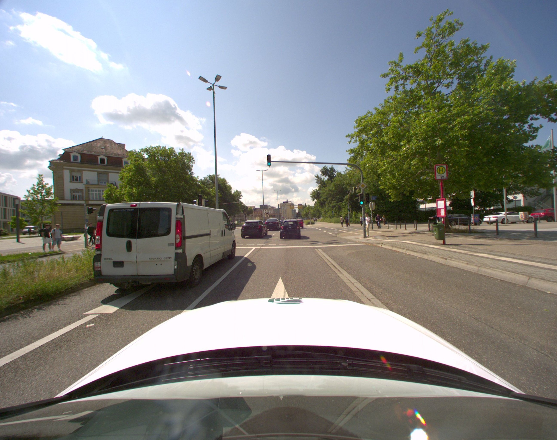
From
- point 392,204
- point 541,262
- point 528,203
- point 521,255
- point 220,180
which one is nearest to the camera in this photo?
point 541,262

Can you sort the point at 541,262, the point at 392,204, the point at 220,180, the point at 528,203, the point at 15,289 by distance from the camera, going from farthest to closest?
the point at 220,180, the point at 528,203, the point at 392,204, the point at 541,262, the point at 15,289

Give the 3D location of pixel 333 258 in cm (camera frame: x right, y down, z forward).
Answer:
(194, 149, 787)

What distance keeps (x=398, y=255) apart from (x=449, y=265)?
190 cm

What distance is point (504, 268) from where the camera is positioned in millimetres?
4636

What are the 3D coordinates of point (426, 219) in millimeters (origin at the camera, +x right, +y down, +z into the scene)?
(26109, 216, 37909)

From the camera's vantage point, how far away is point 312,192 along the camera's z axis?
72.9 metres

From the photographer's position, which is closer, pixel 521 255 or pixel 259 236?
pixel 521 255

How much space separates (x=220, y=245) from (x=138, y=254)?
113 inches

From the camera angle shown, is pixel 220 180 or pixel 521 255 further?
pixel 220 180

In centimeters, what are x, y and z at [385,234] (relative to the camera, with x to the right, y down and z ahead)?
(774, 119, 1564)

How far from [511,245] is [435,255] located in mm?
3174

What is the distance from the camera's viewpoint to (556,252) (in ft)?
18.9

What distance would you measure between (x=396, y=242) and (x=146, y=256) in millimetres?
10106

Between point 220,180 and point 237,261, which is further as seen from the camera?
point 220,180

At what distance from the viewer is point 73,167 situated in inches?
1780

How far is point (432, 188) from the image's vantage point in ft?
60.0

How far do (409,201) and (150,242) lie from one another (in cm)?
4220

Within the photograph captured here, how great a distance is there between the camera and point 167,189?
35367 millimetres

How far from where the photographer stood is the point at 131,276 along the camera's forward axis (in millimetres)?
3862

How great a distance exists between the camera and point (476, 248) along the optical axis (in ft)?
23.4

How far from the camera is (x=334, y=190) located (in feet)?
175

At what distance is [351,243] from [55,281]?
38.1 ft
